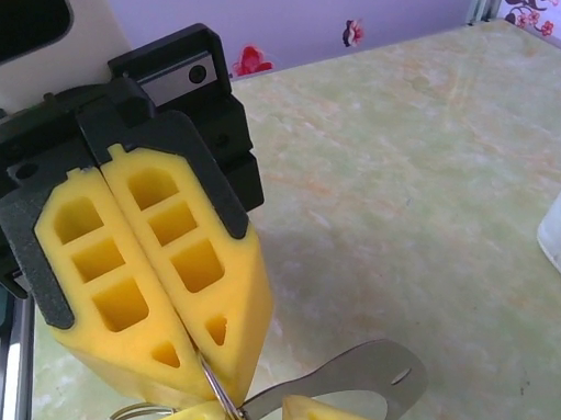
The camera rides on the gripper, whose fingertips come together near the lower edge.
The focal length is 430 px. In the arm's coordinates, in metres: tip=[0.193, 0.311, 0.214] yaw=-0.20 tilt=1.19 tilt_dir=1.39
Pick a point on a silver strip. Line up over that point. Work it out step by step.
Silver strip: at (169, 84)
Going straight down, the gripper lands: below the picture
Error right in the picture ~ -0.023 m
Error up in the picture ~ 0.095 m
Picture right, in the arm's axes = (cos(yaw), sin(yaw)) = (cos(-0.20), sin(-0.20)) = (0.980, -0.199)
Picture up, in the arm's axes = (-sin(yaw), cos(yaw)) = (0.199, 0.980)
Move = error right * picture right + error up * picture up = -0.023 * (0.980, -0.199) + 0.095 * (0.199, 0.980) = (-0.004, 0.098) m
New position = tip + move = (0.193, 0.311) + (-0.004, 0.098) = (0.189, 0.409) m
Length of the move = sqrt((-0.004)**2 + 0.098**2) = 0.098 m
Lined up to begin with (within 0.02 m)? 0.098 >= 0.02, so no
